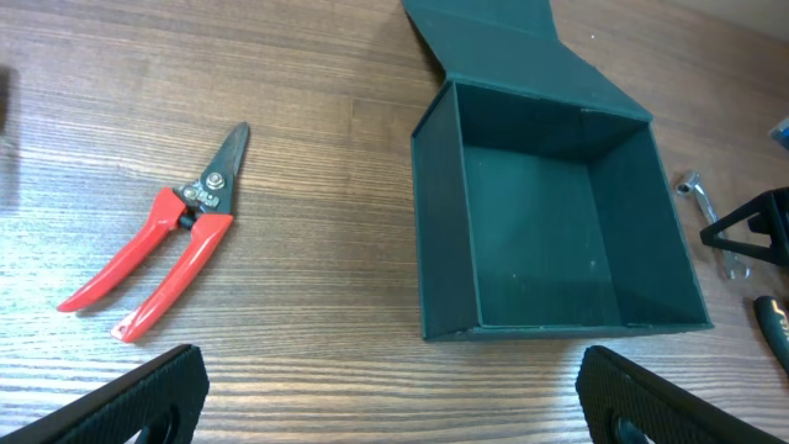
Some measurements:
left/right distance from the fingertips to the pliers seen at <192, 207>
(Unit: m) Left by 0.137 metres.
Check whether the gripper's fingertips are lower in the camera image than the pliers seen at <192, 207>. Yes.
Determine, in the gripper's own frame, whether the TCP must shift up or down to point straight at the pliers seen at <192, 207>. Down.
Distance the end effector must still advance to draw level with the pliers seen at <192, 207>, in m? About 0.177 metres.
